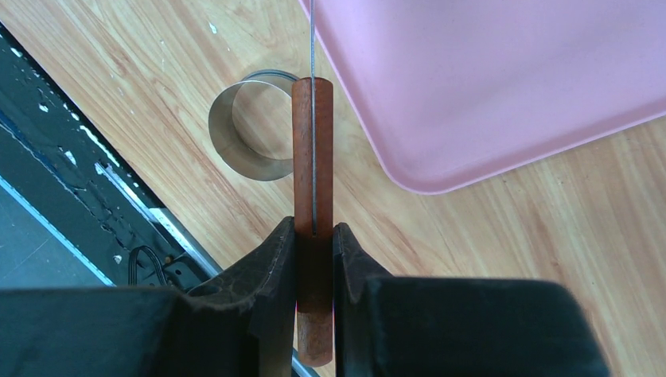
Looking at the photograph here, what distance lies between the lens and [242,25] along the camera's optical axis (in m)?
0.221

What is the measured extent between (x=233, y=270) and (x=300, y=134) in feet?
0.166

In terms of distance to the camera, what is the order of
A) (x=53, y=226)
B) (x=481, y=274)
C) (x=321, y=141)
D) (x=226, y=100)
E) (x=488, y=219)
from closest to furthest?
(x=321, y=141), (x=226, y=100), (x=488, y=219), (x=481, y=274), (x=53, y=226)

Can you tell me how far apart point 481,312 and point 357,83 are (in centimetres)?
20.7

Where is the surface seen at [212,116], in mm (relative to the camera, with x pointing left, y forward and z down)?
(77, 218, -46)

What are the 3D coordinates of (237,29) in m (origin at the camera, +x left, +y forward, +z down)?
(0.063, 0.222, -0.104)

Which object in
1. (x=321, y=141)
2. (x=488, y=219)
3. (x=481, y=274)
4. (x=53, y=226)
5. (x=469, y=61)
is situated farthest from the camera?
(x=53, y=226)

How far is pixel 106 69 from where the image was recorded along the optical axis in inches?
9.87

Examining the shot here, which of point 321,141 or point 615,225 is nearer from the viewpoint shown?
point 321,141

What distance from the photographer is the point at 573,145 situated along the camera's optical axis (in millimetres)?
212

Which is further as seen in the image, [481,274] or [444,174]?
[481,274]

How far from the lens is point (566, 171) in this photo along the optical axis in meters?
0.227

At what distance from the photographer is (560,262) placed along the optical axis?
258mm

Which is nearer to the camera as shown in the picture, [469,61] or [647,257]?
[469,61]

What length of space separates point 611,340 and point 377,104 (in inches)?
10.83

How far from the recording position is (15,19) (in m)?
0.245

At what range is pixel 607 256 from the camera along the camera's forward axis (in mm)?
249

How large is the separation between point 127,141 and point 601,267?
1.250ft

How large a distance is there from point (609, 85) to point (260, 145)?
0.226 metres

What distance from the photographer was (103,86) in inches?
10.13

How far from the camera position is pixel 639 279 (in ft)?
0.830

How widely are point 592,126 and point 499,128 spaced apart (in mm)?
54

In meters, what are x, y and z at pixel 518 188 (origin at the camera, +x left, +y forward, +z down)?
(-0.129, 0.238, 0.000)
